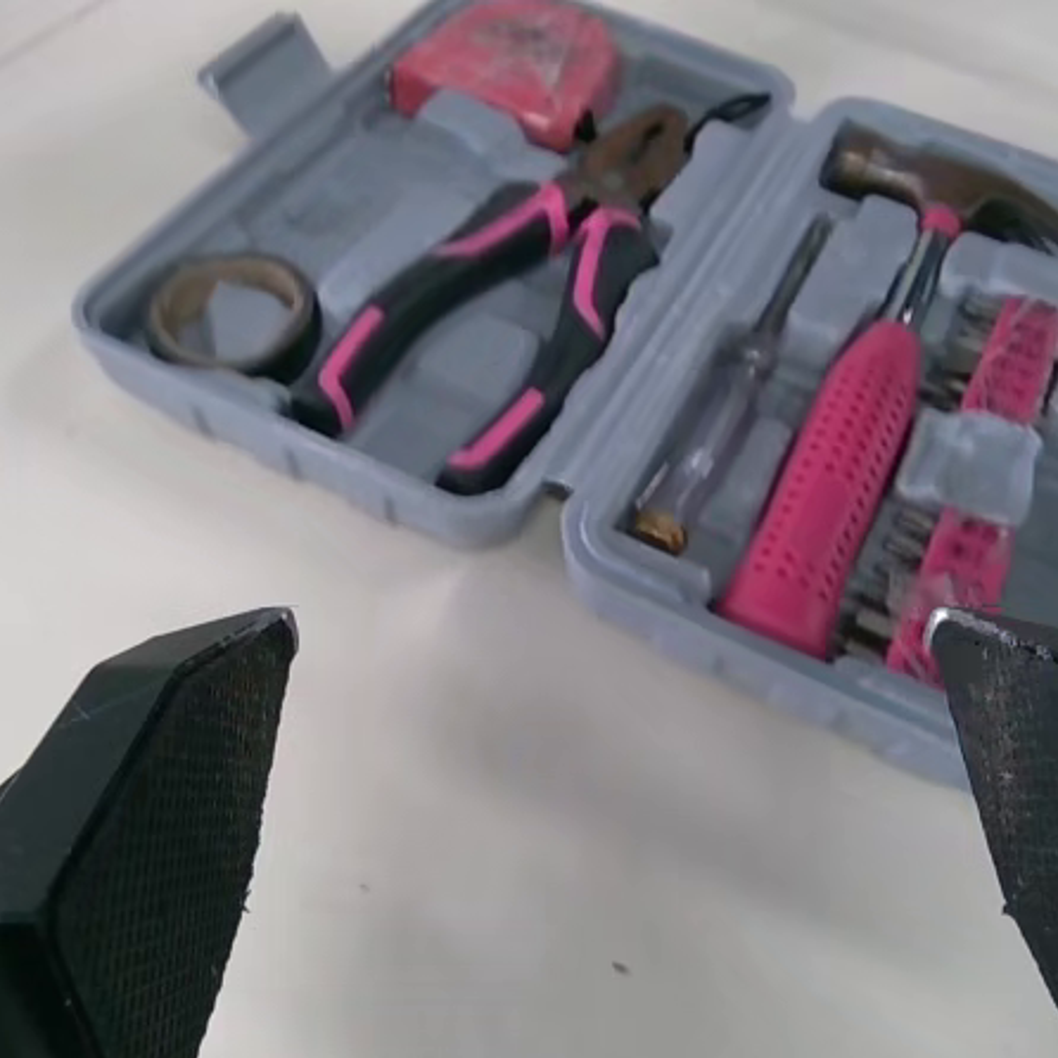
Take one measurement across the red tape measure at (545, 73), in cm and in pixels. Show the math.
Actual size ~ 6.3 cm
Edges: (418, 42), (614, 90)
Size in the image = sqrt((614 - 418)**2 + (90 - 42)**2) = 202 px
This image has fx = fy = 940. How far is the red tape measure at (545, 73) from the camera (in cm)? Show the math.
Depth = focal length * actual size / size in the image = 940 * 6.3 / 202 = 29.3 cm
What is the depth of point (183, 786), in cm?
7.3
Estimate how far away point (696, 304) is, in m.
0.233
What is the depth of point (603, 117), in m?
0.293
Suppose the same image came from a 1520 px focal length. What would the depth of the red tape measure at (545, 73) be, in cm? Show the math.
Depth = focal length * actual size / size in the image = 1520 * 6.3 / 202 = 47.4 cm
